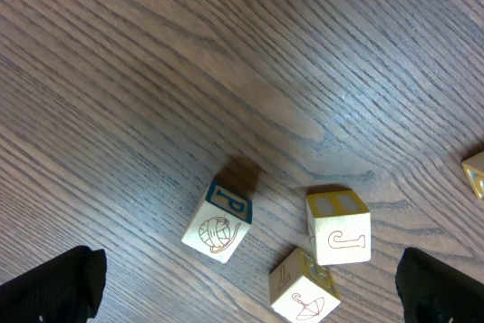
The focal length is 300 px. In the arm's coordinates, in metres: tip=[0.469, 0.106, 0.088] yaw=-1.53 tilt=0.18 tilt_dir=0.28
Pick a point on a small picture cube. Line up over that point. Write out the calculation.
Small picture cube: at (218, 224)
Spot straight below the gripper: (244, 172)
Offset right in the picture ≈ -0.013 m
Offset up in the picture ≈ -0.019 m
Picture right, in the arm's axes = (cos(yaw), sin(yaw)) = (cos(-1.53), sin(-1.53)) = (0.041, -0.999)
Picture up, in the arm's axes = (-sin(yaw), cos(yaw)) = (0.999, 0.041)
Move = offset right × picture right + offset up × picture up = -0.013 × (0.041, -0.999) + (-0.019) × (0.999, 0.041) = (-0.020, 0.012) m
Target = tip + move = (0.469, 0.106) + (-0.020, 0.012) = (0.449, 0.118) m
Distance to move = √((-0.020)² + 0.012²) = 0.023 m
Lined up to begin with (within 0.02 m)? 0.023 ≥ 0.02, so no
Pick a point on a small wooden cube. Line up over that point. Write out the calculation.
Small wooden cube: at (304, 290)
Spot straight below the gripper: (244, 172)
Offset right in the picture ≈ 0.038 m
Offset up in the picture ≈ -0.062 m
Picture right, in the arm's axes = (cos(yaw), sin(yaw)) = (cos(-1.53), sin(-1.53)) = (0.041, -0.999)
Picture up, in the arm's axes = (-sin(yaw), cos(yaw)) = (0.999, 0.041)
Move = offset right × picture right + offset up × picture up = 0.038 × (0.041, -0.999) + (-0.062) × (0.999, 0.041) = (-0.060, -0.041) m
Target = tip + move = (0.469, 0.106) + (-0.060, -0.041) = (0.409, 0.065) m
Distance to move = √((-0.060)² + (-0.041)²) = 0.073 m
Lined up to begin with (within 0.02 m)? 0.073 ≥ 0.02, so no
